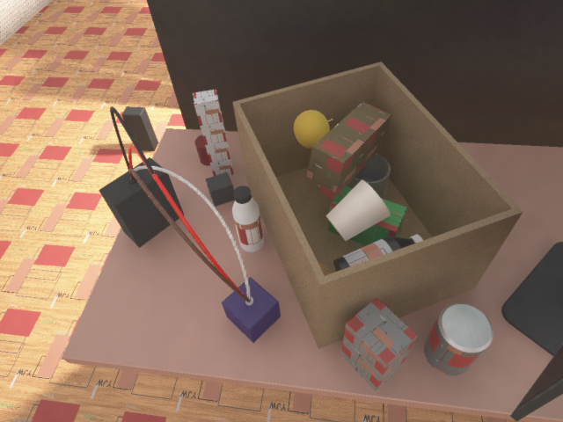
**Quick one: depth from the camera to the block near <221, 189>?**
86.8 cm

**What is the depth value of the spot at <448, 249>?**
58.0 cm

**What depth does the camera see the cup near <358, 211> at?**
70.8 cm

